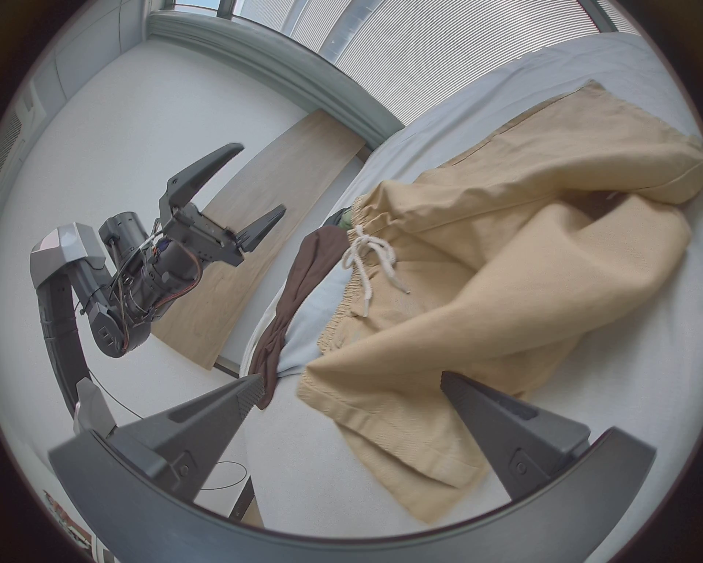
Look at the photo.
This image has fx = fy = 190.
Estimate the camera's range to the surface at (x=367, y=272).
About 22.9 centimetres
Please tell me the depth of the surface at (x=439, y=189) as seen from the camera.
About 14.6 centimetres
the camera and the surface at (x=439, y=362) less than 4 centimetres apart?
No
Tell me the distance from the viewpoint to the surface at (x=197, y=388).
About 61.7 centimetres
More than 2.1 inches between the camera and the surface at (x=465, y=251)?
Yes
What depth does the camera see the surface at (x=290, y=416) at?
About 22.7 centimetres
